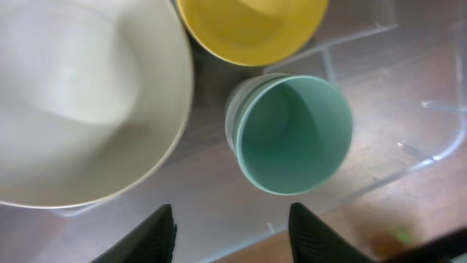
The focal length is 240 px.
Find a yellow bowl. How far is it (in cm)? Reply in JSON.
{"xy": [252, 31], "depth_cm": 22.1}
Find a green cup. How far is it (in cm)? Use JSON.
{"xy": [289, 134], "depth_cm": 22.3}
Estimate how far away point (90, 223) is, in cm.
28.3
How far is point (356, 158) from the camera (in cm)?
31.7
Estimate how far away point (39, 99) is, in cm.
20.8
